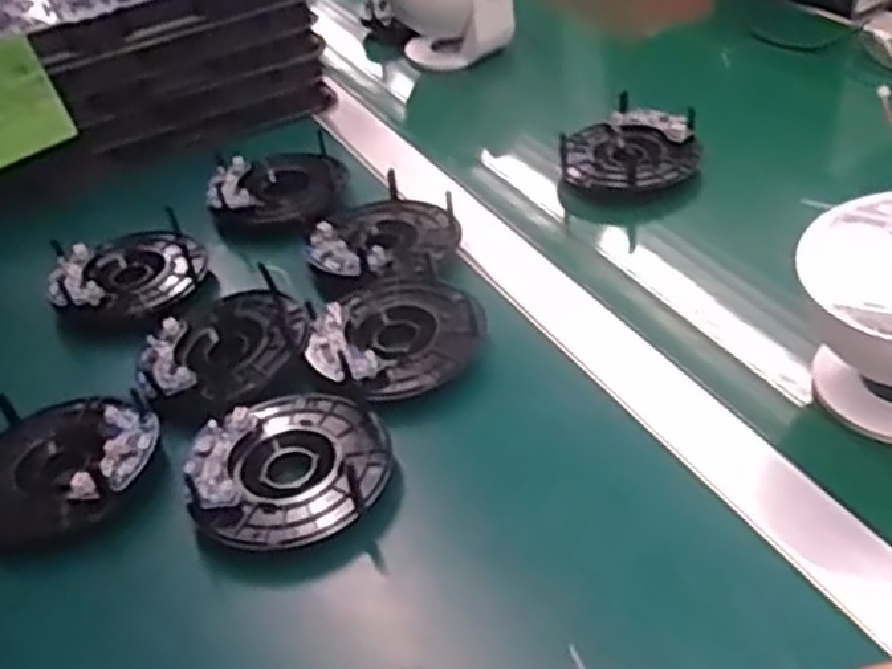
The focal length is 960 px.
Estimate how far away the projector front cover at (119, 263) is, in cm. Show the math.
Edge pixels: (47, 295), (206, 249)
True size ≈ 11.1 cm
Apparent size = √((206 − 47)² + (295 − 249)²) = 166 px
Distance from the camera = focal length × true size / apparent size = 960 × 11.1 / 166 = 64.2 cm
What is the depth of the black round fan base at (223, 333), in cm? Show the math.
Edge pixels: (145, 399), (305, 305)
True size ≈ 10.7 cm
Apparent size = √((305 − 145)² + (399 − 305)²) = 186 px
Distance from the camera = focal length × true size / apparent size = 960 × 10.7 / 186 = 55.2 cm
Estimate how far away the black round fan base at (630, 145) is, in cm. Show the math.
Edge pixels: (557, 149), (701, 149)
True size ≈ 10.3 cm
Apparent size = 701 − 557 = 144 px
Distance from the camera = focal length × true size / apparent size = 960 × 10.3 / 144 = 68.7 cm
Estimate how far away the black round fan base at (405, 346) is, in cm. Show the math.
Edge pixels: (308, 367), (481, 305)
True size ≈ 10.5 cm
Apparent size = √((481 − 308)² + (367 − 305)²) = 184 px
Distance from the camera = focal length × true size / apparent size = 960 × 10.5 / 184 = 54.8 cm
